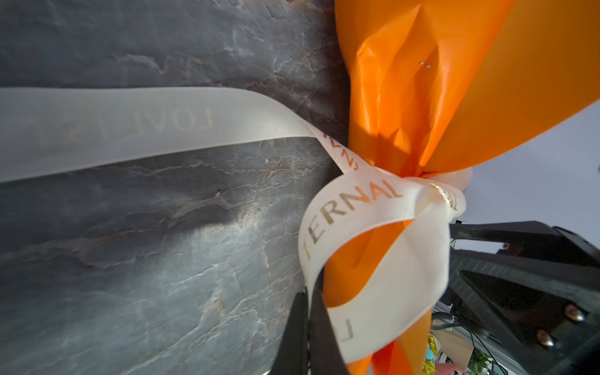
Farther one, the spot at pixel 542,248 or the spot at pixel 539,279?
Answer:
the spot at pixel 542,248
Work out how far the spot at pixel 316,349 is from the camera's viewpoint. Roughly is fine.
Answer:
63 mm
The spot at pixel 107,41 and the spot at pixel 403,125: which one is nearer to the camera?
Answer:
the spot at pixel 107,41
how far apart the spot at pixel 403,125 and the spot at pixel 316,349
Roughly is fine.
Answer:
121 mm
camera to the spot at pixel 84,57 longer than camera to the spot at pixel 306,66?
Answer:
no
